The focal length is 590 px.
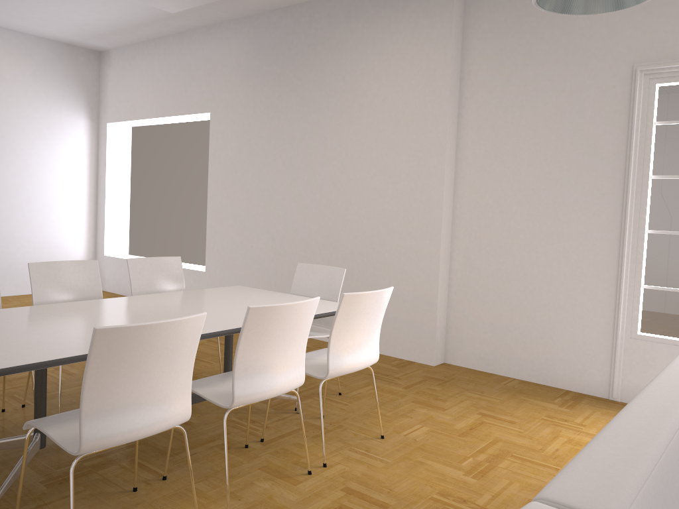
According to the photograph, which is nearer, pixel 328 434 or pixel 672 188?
pixel 328 434

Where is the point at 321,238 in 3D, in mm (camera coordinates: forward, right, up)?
(6032, -180, 40)

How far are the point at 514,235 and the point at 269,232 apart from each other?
2.73 meters

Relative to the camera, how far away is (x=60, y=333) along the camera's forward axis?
109 inches

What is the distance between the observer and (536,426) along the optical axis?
12.6 feet

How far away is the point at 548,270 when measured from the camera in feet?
15.7

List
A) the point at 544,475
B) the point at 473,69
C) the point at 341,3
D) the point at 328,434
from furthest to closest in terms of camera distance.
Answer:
the point at 341,3 > the point at 473,69 > the point at 328,434 > the point at 544,475

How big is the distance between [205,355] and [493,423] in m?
2.62

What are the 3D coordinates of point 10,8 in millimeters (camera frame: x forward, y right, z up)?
(6781, -3797, 2699)

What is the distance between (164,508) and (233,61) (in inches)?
211

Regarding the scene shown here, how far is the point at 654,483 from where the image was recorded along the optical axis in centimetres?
123

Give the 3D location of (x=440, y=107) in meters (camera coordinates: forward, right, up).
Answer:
(5.16, 0.89, 1.19)

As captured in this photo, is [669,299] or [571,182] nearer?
[669,299]

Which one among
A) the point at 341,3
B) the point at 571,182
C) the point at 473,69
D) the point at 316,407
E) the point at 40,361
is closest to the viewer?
the point at 40,361

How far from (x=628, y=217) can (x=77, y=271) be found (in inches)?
156

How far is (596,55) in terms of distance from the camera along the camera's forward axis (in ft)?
14.8

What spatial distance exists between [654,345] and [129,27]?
6.72 metres

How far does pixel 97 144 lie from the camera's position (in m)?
8.68

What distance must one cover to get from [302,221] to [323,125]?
1.02m

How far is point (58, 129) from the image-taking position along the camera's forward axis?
27.0 feet

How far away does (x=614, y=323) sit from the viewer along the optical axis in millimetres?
4474

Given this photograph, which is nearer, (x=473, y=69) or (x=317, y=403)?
(x=317, y=403)

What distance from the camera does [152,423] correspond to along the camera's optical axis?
224cm
